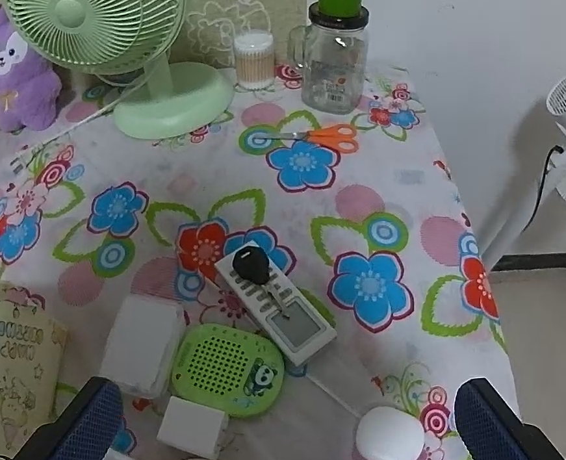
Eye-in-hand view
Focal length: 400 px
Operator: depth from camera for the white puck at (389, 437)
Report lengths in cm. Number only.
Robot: 26.5
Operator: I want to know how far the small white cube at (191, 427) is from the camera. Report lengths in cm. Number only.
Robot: 26.7
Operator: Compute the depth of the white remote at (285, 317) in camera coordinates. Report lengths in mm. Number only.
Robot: 327
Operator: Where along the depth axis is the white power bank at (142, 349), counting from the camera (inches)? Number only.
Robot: 11.8
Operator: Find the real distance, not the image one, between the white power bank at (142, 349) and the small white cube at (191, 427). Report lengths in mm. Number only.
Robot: 76
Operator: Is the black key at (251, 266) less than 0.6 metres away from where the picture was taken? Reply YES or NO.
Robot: YES
